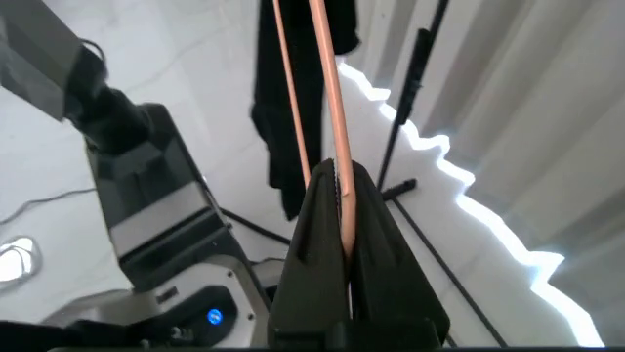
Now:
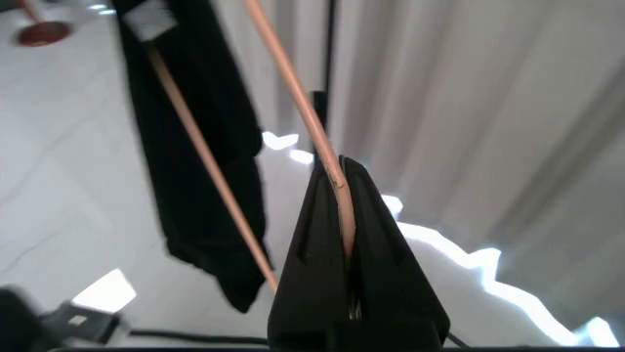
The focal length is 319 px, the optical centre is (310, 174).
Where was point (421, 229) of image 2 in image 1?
[487, 211]
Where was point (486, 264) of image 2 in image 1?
[544, 265]
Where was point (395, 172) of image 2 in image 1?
[482, 148]
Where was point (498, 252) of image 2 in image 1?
[561, 257]
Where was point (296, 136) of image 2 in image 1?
[388, 92]
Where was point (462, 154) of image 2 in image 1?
[557, 142]
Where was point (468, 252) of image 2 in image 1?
[528, 249]
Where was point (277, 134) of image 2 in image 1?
[373, 84]
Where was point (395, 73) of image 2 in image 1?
[514, 42]
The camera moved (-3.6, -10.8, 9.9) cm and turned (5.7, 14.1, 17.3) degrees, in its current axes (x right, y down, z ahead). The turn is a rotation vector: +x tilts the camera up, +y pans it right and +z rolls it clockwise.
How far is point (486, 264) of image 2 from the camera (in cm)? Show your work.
Same point in image 1: (544, 265)
Lens distortion: small
Corrected for the turn = (544, 265) rotated by (-5.7, -14.1, -17.3) degrees = (462, 230)
Disparity in y = 230 - 264 = -34 px
Pixels from centre = 230 - 174 = 56 px
Depth = (focal length * move down - pixels from centre * move ahead) / disparity = (319 * (-10.8) - 56 * 9.9) / (-34) = (-3445.2 - 554.4) / (-34) = -3999.6 / (-34) = 117.6 cm
